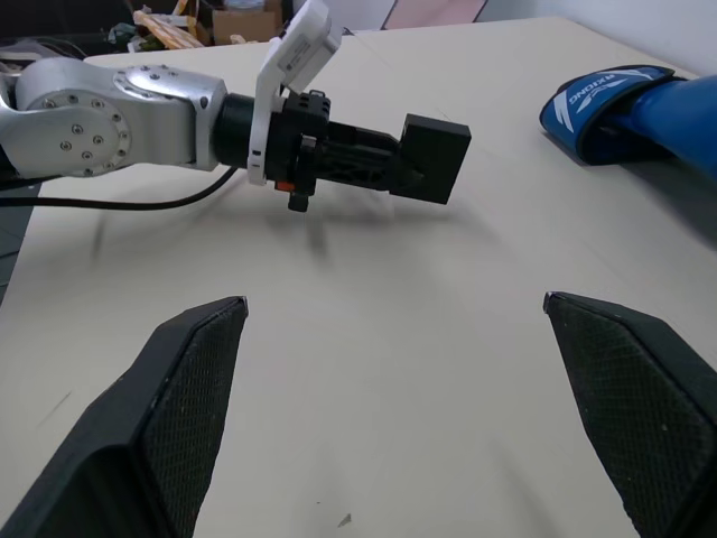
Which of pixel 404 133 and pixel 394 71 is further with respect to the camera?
pixel 394 71

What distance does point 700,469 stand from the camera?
0.197ft

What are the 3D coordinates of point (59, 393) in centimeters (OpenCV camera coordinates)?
(-15.2, 6.5, 22.7)

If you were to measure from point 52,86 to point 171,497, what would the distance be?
0.26 m

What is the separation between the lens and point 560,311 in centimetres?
9.7

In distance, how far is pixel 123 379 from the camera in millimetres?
65

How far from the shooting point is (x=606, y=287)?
289mm

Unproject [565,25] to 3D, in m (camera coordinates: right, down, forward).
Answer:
(0.352, -0.403, 0.727)

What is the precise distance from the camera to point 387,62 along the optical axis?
58.1 centimetres

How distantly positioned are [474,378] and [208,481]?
180 millimetres

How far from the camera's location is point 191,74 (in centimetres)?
28.2

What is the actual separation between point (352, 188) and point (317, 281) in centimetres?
10.4

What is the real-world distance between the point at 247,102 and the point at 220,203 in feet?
0.28

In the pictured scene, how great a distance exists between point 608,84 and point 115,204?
421 millimetres

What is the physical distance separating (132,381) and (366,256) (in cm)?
24.2

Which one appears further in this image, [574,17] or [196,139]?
[574,17]

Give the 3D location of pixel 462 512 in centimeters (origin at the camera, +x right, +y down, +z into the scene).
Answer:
(4.6, 10.4, 18.7)

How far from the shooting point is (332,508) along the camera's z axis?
0.19 meters

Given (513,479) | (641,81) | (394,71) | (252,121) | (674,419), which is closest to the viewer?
(674,419)

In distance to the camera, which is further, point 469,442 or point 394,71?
point 394,71

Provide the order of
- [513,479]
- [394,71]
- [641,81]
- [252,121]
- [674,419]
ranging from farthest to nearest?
[394,71]
[641,81]
[252,121]
[513,479]
[674,419]

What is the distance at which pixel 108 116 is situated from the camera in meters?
0.26

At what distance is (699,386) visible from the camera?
0.204ft
